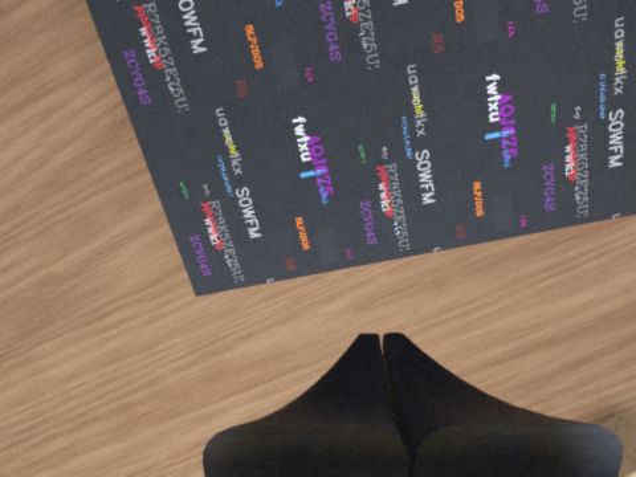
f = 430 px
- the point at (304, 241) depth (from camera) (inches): 8.8
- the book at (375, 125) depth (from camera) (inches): 7.8
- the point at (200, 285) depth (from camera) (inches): 9.3
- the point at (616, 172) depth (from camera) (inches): 7.9
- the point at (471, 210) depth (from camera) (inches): 8.3
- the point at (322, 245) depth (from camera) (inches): 8.8
